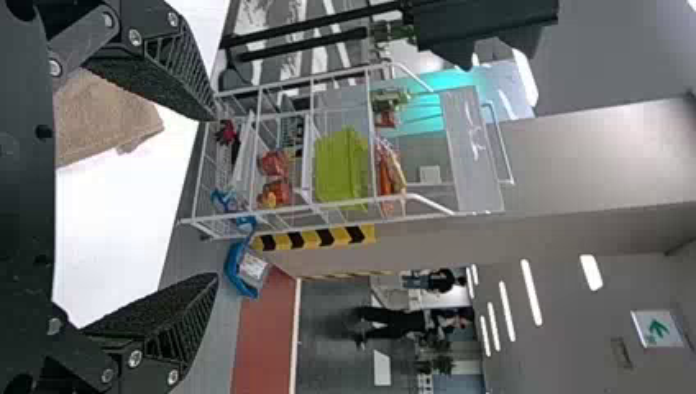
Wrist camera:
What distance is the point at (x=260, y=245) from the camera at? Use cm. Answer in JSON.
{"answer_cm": 229.2}
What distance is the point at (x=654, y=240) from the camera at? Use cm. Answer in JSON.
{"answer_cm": 220.0}
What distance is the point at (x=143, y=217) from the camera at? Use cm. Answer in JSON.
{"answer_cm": 39.7}
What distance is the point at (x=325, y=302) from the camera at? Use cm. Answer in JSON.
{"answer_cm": 381.1}
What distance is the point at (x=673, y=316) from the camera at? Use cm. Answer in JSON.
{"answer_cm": 234.9}
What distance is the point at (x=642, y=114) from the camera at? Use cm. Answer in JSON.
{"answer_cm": 205.9}
